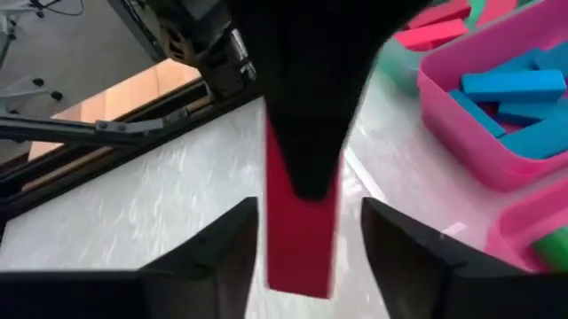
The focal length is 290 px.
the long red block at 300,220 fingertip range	0.010 m
